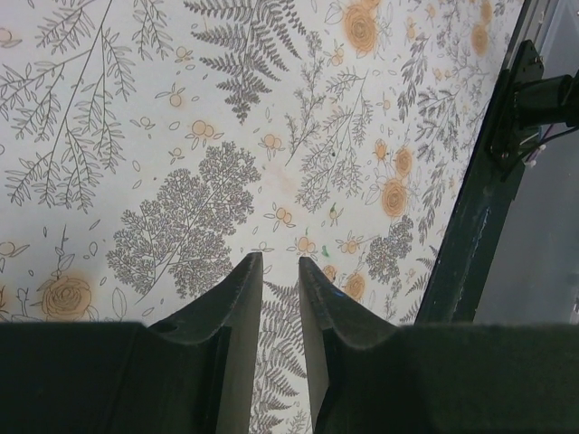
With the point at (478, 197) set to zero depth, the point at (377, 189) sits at -11.5 cm.
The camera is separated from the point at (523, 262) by 57.4 cm.
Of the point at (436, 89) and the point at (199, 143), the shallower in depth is the point at (199, 143).
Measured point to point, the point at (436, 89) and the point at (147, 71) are 32.7 cm apart.
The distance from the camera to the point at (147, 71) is 23.4 cm.
